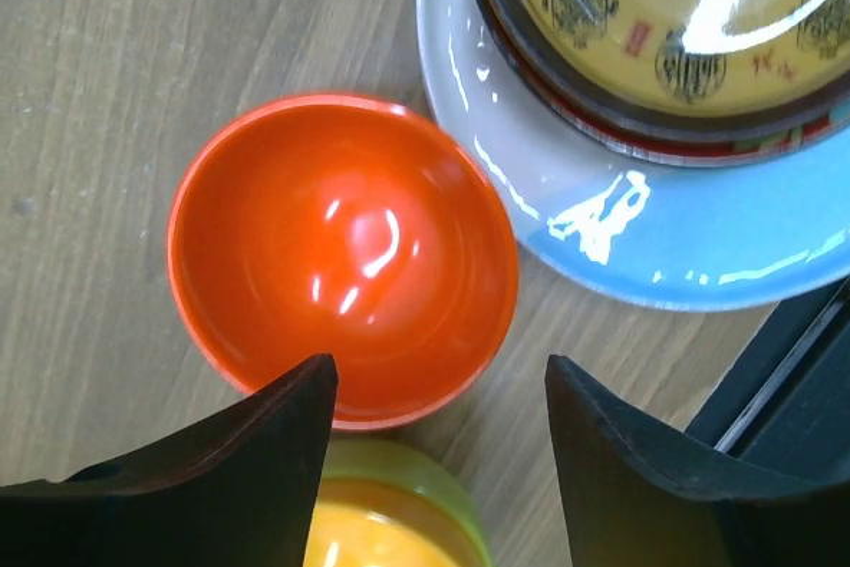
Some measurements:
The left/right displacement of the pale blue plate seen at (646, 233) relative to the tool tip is 8 centimeters right.
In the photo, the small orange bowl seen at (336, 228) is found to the left of the gripper.
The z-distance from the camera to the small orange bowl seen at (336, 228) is 20 centimeters.
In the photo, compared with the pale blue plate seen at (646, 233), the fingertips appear lower.
